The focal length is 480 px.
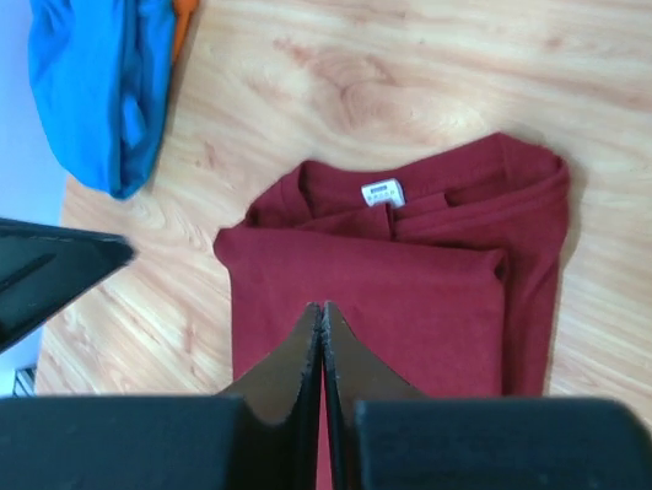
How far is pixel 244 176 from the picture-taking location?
1.374ft

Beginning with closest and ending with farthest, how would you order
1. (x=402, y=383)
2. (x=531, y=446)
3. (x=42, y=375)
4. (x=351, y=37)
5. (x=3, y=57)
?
(x=531, y=446), (x=402, y=383), (x=351, y=37), (x=3, y=57), (x=42, y=375)

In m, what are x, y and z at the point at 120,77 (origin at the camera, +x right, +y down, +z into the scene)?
(-0.193, -0.157, 0.445)

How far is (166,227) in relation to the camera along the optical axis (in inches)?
19.48

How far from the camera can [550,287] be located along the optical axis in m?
0.254

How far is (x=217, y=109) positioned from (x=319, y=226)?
177 mm

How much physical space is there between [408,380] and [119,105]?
1.210 ft

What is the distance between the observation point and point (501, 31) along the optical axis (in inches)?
10.92

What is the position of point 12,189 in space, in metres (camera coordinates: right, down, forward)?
(-0.429, -0.076, 0.646)

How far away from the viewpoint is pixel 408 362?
283mm

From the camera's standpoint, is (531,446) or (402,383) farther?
(402,383)

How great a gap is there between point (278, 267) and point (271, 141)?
0.398 ft

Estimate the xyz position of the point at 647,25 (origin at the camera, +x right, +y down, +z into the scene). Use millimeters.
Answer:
(159, -108, 233)

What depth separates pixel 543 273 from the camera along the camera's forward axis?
0.824ft

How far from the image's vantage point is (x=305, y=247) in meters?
0.318

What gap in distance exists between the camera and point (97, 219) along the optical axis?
58.9 cm

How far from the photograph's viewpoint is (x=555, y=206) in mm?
247

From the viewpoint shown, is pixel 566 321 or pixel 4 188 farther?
pixel 4 188

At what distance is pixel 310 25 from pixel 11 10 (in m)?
0.430

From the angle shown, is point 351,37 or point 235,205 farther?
point 235,205

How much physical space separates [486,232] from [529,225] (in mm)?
22

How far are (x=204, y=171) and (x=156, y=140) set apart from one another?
2.94 inches

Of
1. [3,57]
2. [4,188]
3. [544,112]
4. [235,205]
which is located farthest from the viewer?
[4,188]
